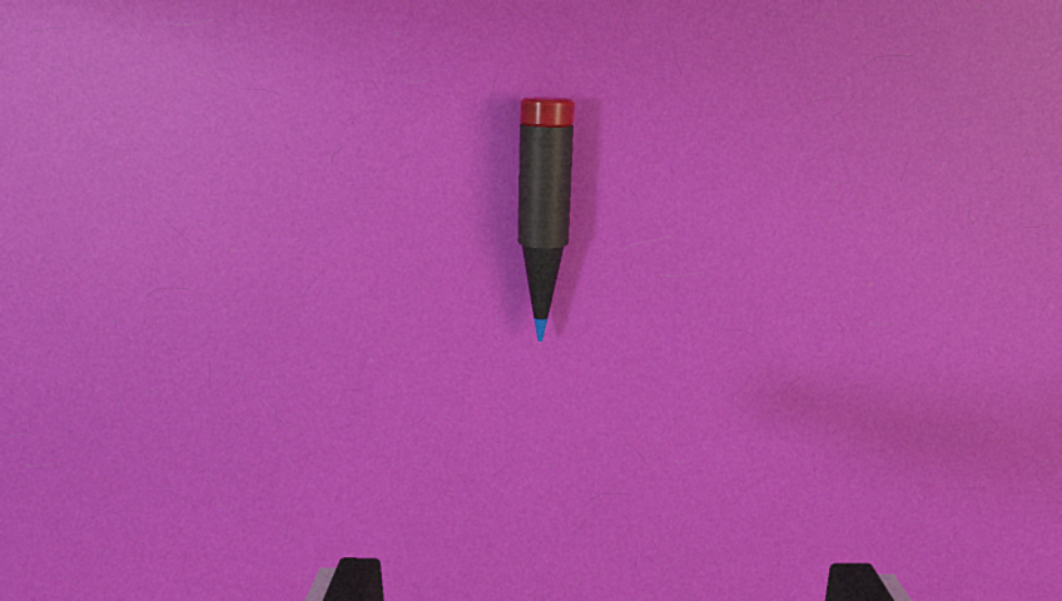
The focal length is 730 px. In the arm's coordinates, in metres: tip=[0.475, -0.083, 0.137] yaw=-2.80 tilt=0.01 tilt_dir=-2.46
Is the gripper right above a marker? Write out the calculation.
Marker: pixel (544, 195)
Going straight down, the gripper lands at: (575, 336)
Offset right in the picture ≈ -0.012 m
Offset up in the picture ≈ 0.058 m
Picture right, in the arm's axes = (cos(yaw), sin(yaw)) = (cos(-2.80), sin(-2.80)) = (-0.942, -0.335)
Picture up, in the arm's axes = (-sin(yaw), cos(yaw)) = (0.335, -0.942)
Move = offset right * picture right + offset up * picture up = -0.012 * (-0.942, -0.335) + 0.058 * (0.335, -0.942) = (0.031, -0.051) m
Goal = tip + move = (0.475, -0.083) + (0.031, -0.051) = (0.506, -0.134) m
Distance to move = sqrt(0.031^2 + (-0.051)^2) = 0.060 m
Lined up (within 0.02 m)? 0.060 >= 0.02, so no
